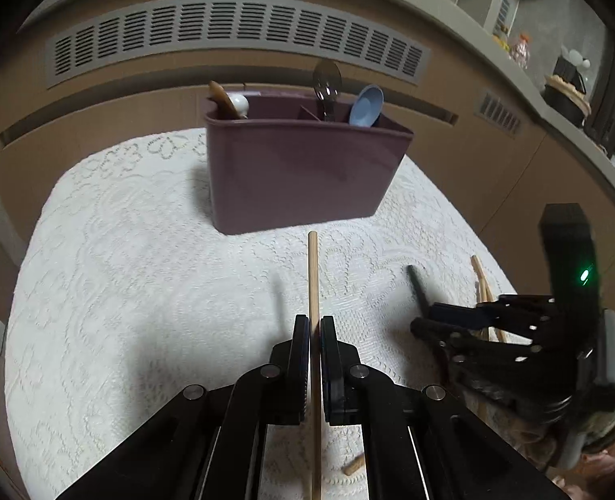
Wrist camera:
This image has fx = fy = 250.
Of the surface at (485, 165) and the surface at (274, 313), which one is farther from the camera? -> the surface at (485, 165)
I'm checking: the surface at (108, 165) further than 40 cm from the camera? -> no
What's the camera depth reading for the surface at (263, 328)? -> 16.7 cm
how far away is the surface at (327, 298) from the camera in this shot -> 19.5 cm
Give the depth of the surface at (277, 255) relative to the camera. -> 21.1 cm
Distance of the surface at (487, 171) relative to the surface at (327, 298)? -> 72.6 cm
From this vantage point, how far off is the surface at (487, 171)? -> 59.2 cm
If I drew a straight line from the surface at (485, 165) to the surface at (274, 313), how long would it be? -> 74.5 cm
